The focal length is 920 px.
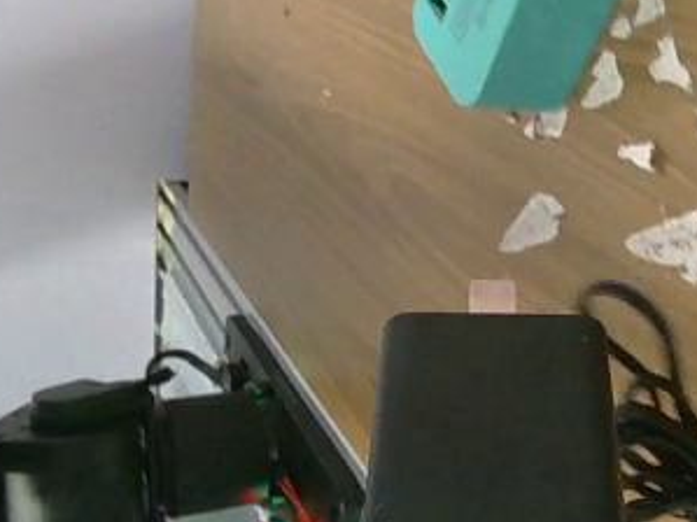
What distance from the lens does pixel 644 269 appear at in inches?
9.18

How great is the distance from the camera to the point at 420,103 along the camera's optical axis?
1.137ft

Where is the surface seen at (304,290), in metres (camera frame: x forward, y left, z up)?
(0.479, 0.021, -0.015)

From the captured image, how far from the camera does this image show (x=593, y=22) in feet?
0.79

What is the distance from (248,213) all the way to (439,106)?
250 mm

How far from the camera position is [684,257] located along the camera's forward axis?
21.9 cm

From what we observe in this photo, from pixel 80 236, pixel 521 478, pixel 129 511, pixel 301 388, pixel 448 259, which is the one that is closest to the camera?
pixel 521 478

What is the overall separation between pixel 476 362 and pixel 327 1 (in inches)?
14.06

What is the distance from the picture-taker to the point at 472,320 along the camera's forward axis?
10.1 centimetres

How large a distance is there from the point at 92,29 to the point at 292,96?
0.27 metres

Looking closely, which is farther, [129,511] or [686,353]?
[129,511]

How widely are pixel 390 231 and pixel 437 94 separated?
0.221 ft

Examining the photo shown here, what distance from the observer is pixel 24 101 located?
0.69m

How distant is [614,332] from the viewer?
0.25 metres

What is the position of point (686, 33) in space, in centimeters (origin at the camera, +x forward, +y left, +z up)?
(21.4, -8.2, 5.6)

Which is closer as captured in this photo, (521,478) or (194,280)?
(521,478)

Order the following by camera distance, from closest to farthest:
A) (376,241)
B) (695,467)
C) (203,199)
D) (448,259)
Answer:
(695,467) < (448,259) < (376,241) < (203,199)

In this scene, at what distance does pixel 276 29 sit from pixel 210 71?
13.5 centimetres

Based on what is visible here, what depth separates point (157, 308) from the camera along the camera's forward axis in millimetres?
797

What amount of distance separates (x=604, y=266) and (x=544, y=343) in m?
0.16

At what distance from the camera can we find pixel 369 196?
1.300ft

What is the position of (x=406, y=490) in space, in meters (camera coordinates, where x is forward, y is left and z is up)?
(0.088, -0.006, -0.022)
